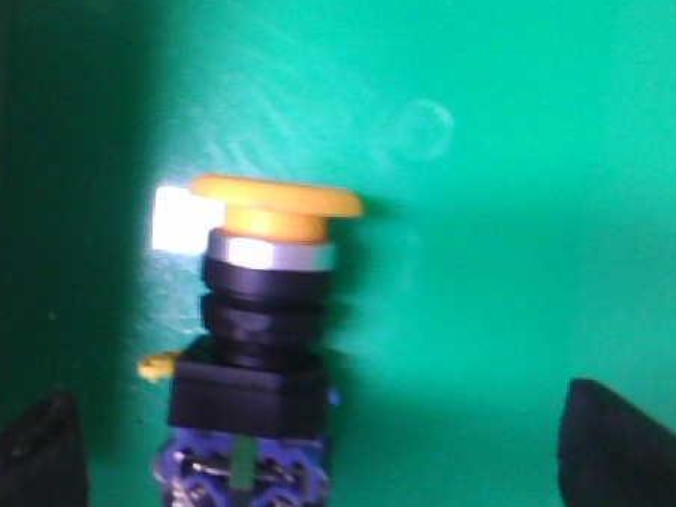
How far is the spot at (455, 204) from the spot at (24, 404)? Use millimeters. About 118 millimeters, straight-line.
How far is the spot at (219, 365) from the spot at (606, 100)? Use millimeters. About 115 millimeters, straight-line.
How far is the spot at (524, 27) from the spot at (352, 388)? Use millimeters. About 100 millimeters, straight-line.
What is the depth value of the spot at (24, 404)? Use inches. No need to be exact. Its depth is about 7 inches.
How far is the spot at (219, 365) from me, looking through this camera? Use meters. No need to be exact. I'd say 0.15 meters.
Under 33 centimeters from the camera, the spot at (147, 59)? Yes
